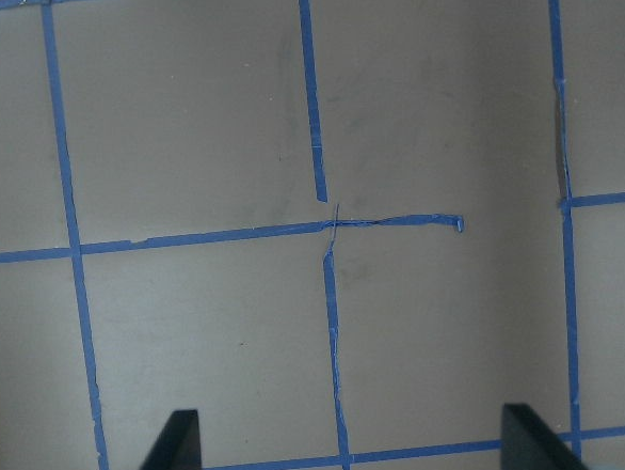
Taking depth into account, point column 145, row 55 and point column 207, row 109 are 7.7 centimeters apart.
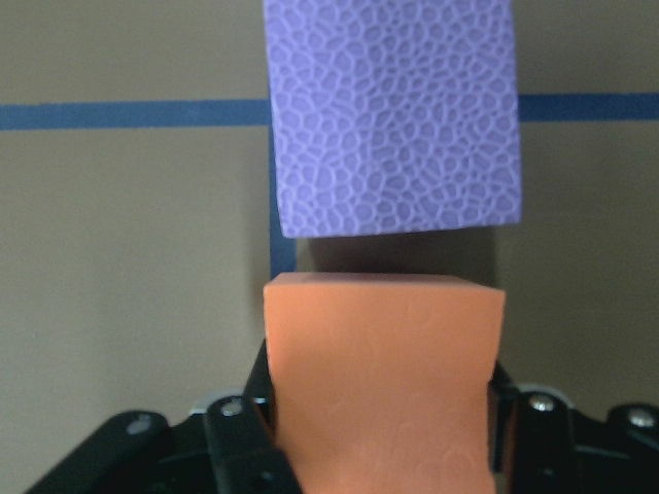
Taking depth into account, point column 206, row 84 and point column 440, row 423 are 14.1 centimeters apart.
